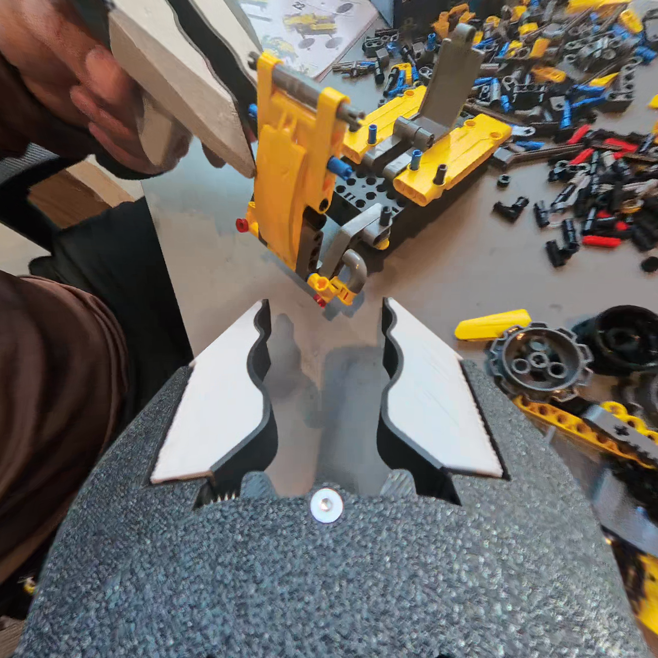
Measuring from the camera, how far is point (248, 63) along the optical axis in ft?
0.408

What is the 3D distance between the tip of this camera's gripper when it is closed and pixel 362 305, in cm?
3.3

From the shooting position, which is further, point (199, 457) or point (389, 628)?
point (199, 457)

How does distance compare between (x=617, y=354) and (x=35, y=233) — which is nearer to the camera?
(x=617, y=354)

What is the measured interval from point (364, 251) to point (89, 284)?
38.3 centimetres

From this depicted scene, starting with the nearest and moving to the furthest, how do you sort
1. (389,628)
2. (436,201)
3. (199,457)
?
1. (389,628)
2. (199,457)
3. (436,201)

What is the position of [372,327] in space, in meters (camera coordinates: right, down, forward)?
(0.027, -0.001, 0.172)

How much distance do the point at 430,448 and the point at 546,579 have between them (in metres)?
0.027

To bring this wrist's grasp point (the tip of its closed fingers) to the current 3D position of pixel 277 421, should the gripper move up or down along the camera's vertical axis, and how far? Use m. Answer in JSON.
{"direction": "down", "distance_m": 0.070}

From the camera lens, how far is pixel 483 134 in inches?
6.23

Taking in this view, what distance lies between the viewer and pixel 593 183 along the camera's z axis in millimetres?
161

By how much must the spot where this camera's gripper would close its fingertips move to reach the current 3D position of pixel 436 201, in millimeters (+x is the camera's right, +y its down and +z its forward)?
(74, -73, 35)

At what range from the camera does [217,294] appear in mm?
203

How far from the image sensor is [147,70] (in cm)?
10.2

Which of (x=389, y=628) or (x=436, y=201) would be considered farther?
(x=436, y=201)

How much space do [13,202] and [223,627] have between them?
22.76 inches

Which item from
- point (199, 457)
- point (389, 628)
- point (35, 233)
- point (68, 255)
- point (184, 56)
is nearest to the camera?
point (389, 628)

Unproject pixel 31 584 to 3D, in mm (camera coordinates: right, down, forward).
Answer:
(-280, 240, 260)

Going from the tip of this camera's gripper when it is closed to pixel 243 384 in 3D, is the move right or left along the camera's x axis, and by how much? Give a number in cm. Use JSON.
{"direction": "left", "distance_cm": 2.6}

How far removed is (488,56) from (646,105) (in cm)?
11.0

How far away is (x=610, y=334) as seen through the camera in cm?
13.0

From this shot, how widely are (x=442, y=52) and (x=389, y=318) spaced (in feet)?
0.450

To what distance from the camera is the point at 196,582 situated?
0.139 feet

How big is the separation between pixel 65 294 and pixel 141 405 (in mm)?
154

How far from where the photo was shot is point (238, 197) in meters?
0.227

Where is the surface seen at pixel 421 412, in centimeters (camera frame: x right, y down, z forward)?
(2.5, 2.3, 7.5)

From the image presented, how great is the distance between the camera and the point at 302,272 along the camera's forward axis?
0.139 metres
